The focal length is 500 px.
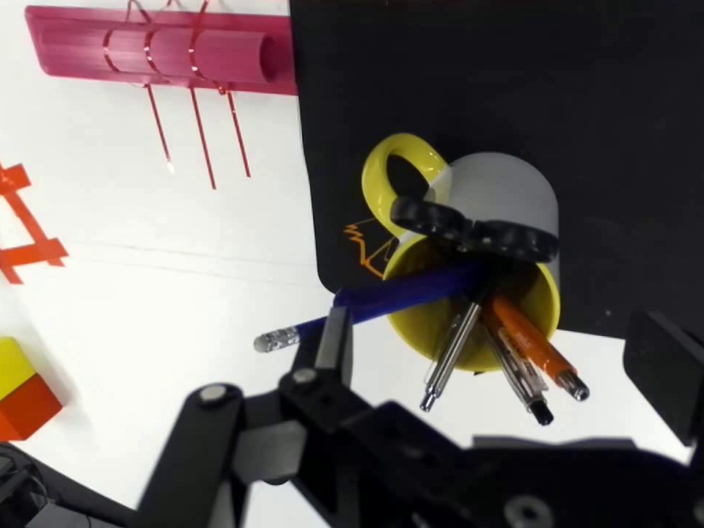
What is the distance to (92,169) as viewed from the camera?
0.399 metres

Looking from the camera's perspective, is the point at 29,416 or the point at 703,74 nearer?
the point at 703,74

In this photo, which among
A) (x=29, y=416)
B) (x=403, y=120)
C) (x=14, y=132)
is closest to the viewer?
(x=403, y=120)

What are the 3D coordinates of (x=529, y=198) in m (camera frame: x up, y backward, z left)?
(0.034, -0.252, -0.091)

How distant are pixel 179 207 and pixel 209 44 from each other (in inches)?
5.41

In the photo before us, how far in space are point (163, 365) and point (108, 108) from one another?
0.240 meters

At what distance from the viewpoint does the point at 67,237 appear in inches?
17.60

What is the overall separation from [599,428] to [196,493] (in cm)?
35.5

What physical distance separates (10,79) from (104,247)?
0.137 meters

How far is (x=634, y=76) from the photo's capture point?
24.4 cm

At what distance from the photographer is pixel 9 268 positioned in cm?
49.4

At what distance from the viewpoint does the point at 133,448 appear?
58.0 cm

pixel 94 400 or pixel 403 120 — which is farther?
pixel 94 400

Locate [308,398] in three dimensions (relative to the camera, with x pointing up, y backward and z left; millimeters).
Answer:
(-29, -109, 9)

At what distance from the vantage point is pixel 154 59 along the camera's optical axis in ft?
0.996

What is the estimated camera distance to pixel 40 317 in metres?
0.514

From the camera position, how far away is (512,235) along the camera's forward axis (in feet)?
0.549

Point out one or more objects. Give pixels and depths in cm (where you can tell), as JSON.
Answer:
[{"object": "blue pen", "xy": [411, 290], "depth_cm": 22.8}, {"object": "pencil", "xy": [277, 339], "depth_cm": 20.5}, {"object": "white mug", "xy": [507, 190], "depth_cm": 25.1}, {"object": "orange pen", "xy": [525, 333], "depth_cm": 22.4}, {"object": "silver pen", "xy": [454, 353], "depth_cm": 24.1}, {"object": "clear pen", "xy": [516, 370]}]
